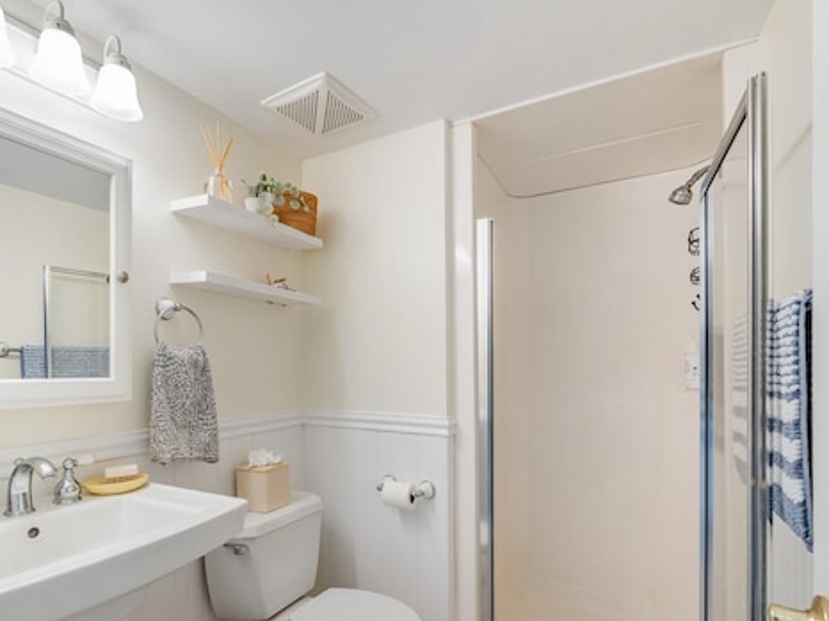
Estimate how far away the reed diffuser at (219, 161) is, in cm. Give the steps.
Edge pixels: (217, 125), (222, 200)
Actual span ≈ 26.4 cm
Apparent span = √((222 − 217)² + (200 − 125)²) = 75 px
Focal length ≈ 470 px
Depth = focal length × actual span ÷ apparent span = 470 × 26.4 ÷ 75 = 165.4 cm
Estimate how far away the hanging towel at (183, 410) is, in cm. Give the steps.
Edge pixels: (184, 346), (184, 461)
Actual span ≈ 36.2 cm
Apparent span = 461 − 346 = 115 px
Depth = focal length × actual span ÷ apparent span = 470 × 36.2 ÷ 115 = 147.9 cm
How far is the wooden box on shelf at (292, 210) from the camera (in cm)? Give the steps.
Edge pixels: (304, 190), (304, 233)
Actual span ≈ 17.9 cm
Apparent span = 233 − 190 = 43 px
Depth = focal length × actual span ÷ apparent span = 470 × 17.9 ÷ 43 = 195.7 cm
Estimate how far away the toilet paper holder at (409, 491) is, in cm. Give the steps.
Edge pixels: (375, 487), (435, 495)
Actual span ≈ 23.8 cm
Apparent span = √((435 − 375)² + (495 − 487)²) = 61 px
Depth = focal length × actual span ÷ apparent span = 470 × 23.8 ÷ 61 = 183.4 cm
